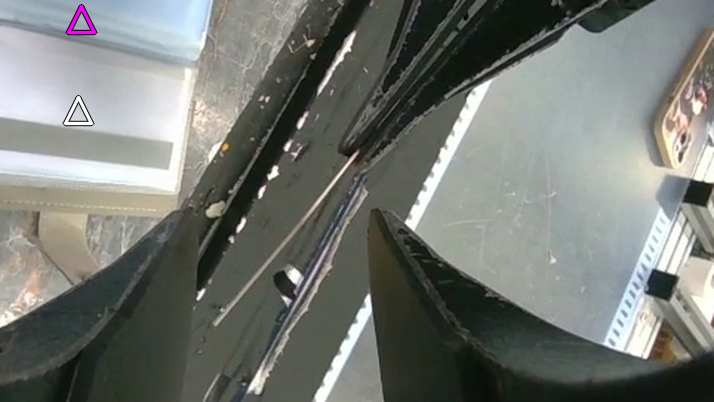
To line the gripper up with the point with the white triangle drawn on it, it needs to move 0.087 m to the left.
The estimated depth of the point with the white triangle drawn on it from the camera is 0.272 m.
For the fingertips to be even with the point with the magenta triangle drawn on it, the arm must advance 0.126 m.
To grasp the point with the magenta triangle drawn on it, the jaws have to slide left.
